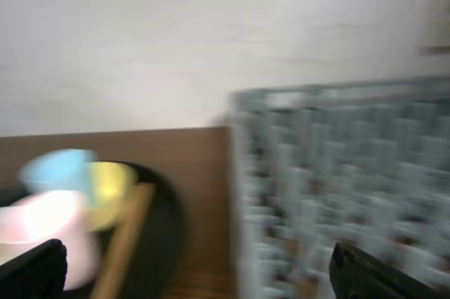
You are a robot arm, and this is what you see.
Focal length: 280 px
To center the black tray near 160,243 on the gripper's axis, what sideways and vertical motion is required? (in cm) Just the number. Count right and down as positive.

-4, 17

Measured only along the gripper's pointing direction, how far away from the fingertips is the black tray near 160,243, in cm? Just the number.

18

